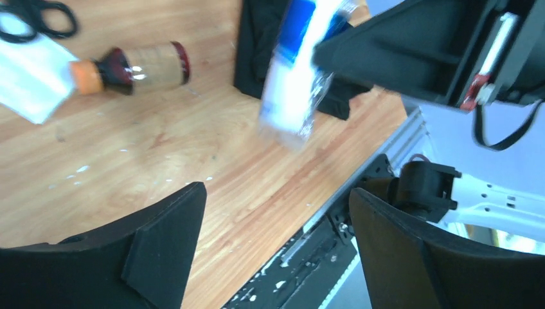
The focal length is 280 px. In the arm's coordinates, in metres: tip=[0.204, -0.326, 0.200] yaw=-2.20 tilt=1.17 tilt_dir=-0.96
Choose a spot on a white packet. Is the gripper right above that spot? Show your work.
White packet: at (36, 83)
Spot straight below the gripper: (170, 197)
Gap right in the image: about -0.124 m
Gap up in the image: about 0.092 m
Image right, in the arm's axes = (cos(yaw), sin(yaw)) = (cos(-2.20), sin(-2.20)) = (-0.589, -0.808)
Image up, in the arm's axes = (-sin(yaw), cos(yaw)) = (0.808, -0.589)
Move = gap right * image right + gap up * image up = -0.124 * (-0.589, -0.808) + 0.092 * (0.808, -0.589) = (0.147, 0.046) m
Goal = tip + move = (0.204, -0.326) + (0.147, 0.046) = (0.351, -0.280) m
Length of the move = sqrt(0.147^2 + 0.046^2) = 0.154 m
Lined up (within 0.02 m)? 0.154 >= 0.02, so no
